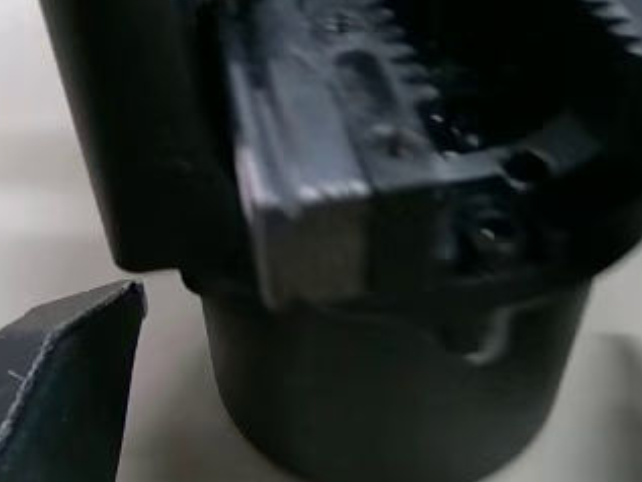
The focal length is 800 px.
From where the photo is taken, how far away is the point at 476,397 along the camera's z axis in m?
0.09

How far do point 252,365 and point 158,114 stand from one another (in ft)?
0.12

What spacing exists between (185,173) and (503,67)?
30 mm

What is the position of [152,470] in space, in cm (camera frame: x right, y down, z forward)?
(-2.1, 2.9, 10.0)

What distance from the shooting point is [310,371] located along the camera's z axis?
84 millimetres

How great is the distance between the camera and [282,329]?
81 millimetres

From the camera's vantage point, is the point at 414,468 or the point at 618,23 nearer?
the point at 618,23

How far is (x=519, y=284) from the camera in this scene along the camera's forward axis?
6.2cm

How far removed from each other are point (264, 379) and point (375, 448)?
0.01 meters

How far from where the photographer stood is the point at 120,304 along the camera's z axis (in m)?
0.09

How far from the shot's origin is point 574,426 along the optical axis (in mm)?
102

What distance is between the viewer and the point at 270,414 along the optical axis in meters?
0.09

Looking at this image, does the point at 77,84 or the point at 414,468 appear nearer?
the point at 77,84

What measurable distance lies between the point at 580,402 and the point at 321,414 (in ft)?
0.13

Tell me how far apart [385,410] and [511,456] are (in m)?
0.02

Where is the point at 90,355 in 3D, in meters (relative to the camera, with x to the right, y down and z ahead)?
(-0.023, 0.011, 0.081)

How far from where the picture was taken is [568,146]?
0.06 m

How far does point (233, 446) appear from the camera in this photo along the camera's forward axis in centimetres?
10.2

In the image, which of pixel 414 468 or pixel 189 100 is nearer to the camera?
pixel 189 100

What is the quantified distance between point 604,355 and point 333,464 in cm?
4.3

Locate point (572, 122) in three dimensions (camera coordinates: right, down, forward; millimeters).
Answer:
(20, -10, 64)
